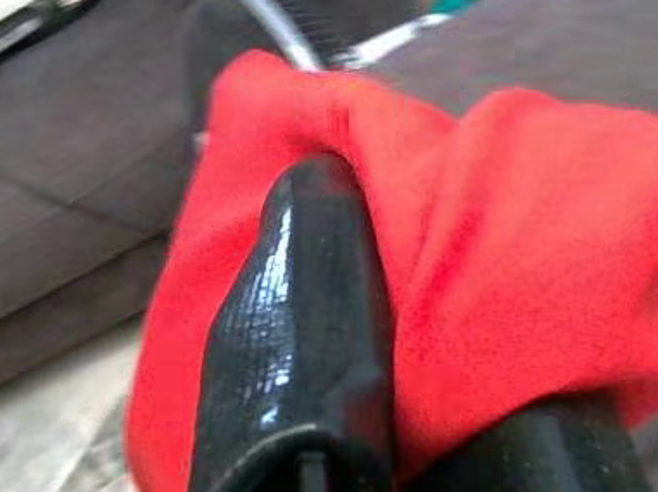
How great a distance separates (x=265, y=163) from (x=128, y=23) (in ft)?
2.859

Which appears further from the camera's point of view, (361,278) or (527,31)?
(527,31)

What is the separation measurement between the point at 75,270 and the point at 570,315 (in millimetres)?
926

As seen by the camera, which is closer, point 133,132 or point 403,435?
point 403,435

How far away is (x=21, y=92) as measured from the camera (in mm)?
857

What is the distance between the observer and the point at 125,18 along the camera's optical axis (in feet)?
2.948

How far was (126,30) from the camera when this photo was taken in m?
0.878

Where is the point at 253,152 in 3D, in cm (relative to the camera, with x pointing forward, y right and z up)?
(10.6, -1.2, 1.4)

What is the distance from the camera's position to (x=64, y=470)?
0.999 metres

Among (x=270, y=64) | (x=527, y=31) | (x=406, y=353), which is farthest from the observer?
(x=527, y=31)

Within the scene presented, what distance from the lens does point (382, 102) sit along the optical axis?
0.076m

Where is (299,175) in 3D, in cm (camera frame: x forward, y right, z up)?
(7.1, -0.3, 0.7)

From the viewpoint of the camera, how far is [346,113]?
7.8 cm

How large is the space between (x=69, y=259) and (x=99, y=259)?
3.8 cm

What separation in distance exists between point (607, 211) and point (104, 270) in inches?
37.26

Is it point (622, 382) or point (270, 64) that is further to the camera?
point (270, 64)

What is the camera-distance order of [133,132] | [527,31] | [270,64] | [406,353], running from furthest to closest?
[133,132], [527,31], [270,64], [406,353]

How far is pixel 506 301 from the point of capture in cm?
5.8

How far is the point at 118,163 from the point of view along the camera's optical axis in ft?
2.734

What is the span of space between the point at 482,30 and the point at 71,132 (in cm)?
58.4

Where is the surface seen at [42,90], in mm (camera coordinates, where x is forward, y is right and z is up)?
(851, -359, 195)

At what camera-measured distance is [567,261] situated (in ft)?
0.191

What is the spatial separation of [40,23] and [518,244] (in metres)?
0.991
